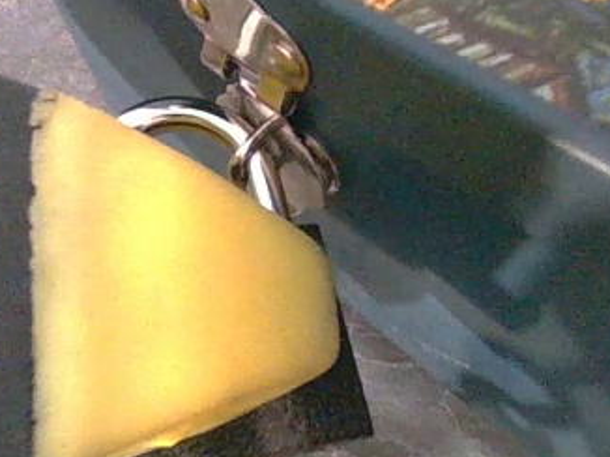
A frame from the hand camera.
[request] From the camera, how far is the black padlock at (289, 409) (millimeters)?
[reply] 85 millimeters.
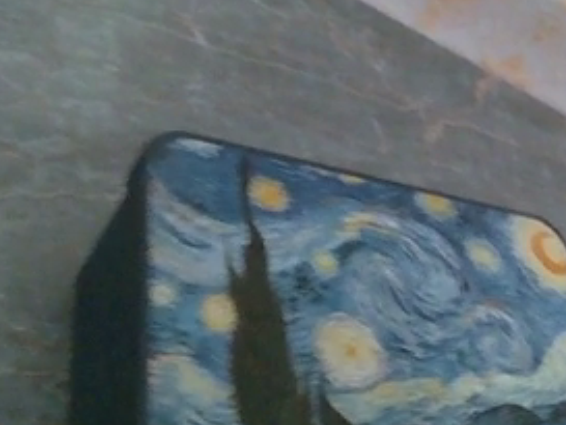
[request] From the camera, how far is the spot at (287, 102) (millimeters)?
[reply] 404 millimeters.
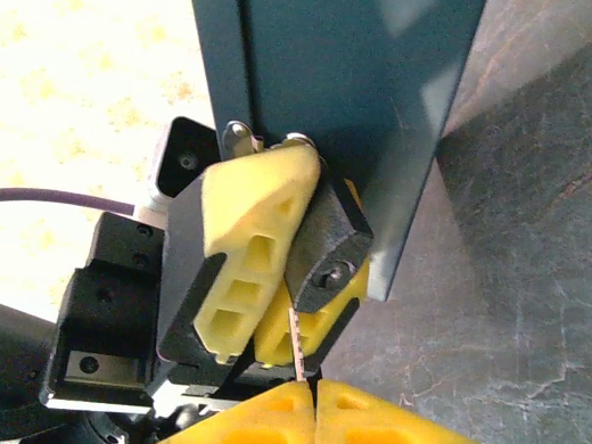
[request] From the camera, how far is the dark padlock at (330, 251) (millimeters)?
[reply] 110 millimeters.
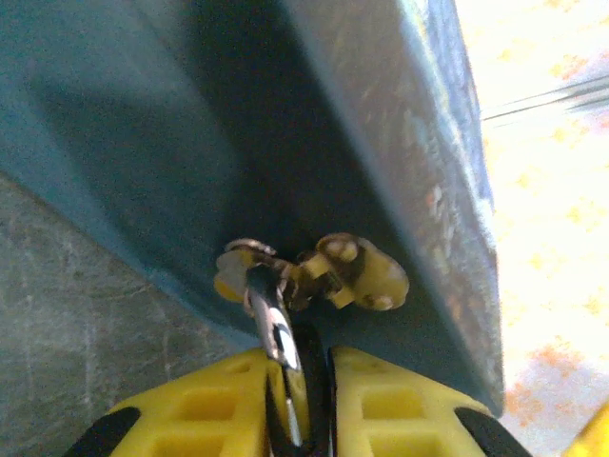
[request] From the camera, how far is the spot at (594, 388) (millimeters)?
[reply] 519 millimeters.
